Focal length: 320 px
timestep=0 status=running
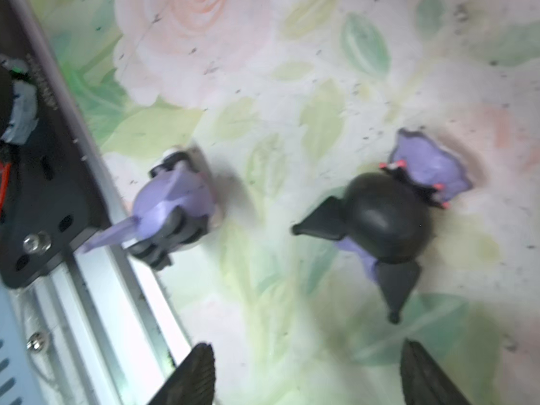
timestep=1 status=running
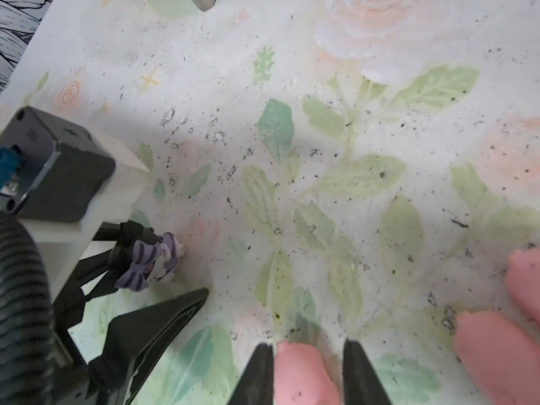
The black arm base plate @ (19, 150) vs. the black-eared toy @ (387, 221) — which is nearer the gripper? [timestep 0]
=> The black-eared toy.
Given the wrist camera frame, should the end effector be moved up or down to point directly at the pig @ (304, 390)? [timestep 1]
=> Down.
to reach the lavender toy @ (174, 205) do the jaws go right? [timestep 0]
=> No.
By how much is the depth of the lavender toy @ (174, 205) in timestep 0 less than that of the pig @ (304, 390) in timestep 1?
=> 3.5 cm.
